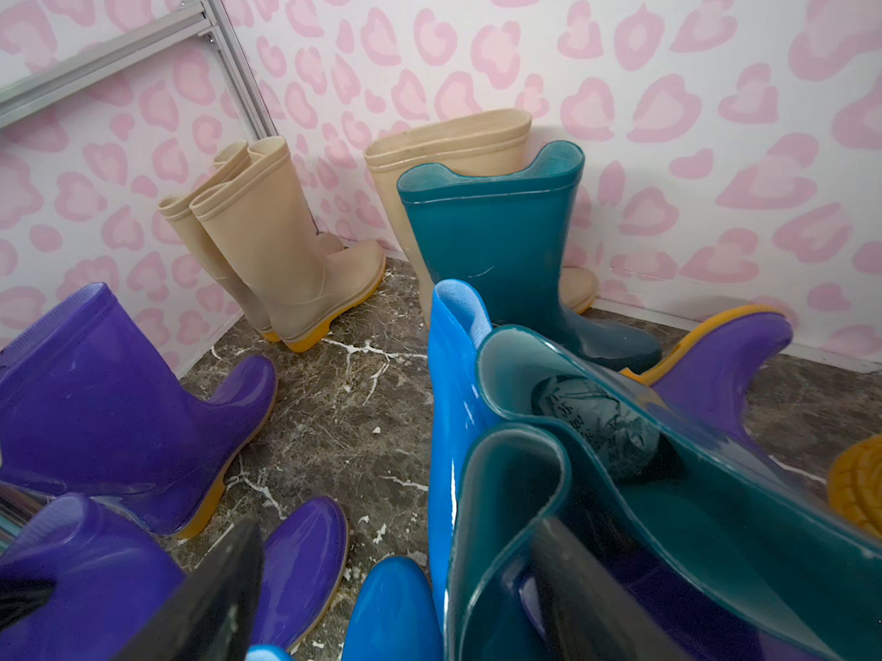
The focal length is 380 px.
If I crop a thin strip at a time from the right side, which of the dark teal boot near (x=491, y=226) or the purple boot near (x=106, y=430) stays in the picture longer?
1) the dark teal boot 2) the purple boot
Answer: 2
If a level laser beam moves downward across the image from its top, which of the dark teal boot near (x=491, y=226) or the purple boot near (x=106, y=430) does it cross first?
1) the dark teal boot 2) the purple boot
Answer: 1
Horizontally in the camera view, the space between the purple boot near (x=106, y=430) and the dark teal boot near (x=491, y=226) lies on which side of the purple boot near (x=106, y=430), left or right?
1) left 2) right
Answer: 2
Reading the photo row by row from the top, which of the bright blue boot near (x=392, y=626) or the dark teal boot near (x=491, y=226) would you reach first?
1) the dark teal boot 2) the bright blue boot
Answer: 1
